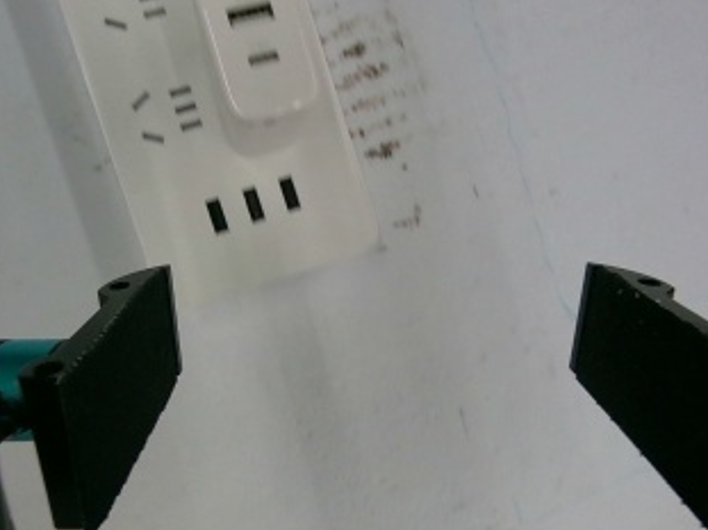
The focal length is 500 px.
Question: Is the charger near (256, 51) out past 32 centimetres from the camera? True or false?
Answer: False

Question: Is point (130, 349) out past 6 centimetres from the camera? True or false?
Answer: True

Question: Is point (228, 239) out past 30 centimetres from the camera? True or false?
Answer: False

